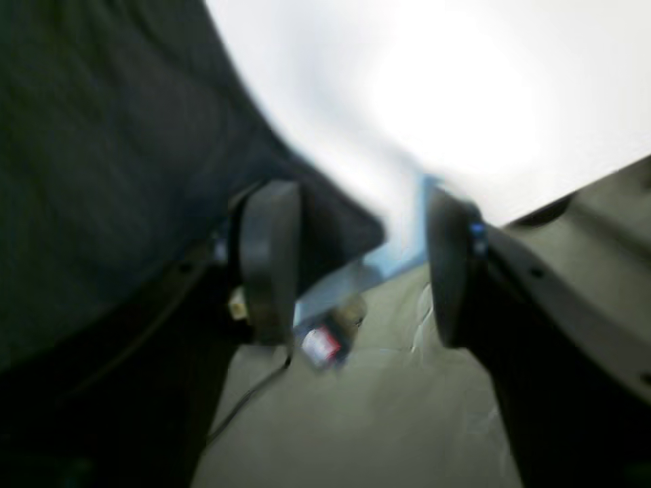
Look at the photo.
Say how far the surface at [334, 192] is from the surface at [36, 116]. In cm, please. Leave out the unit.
11.0
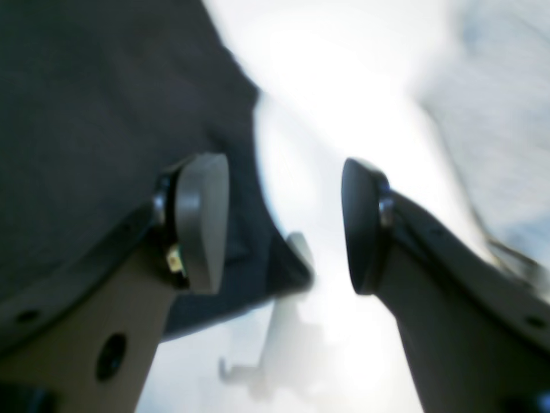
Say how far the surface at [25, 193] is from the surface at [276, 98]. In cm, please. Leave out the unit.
20.5
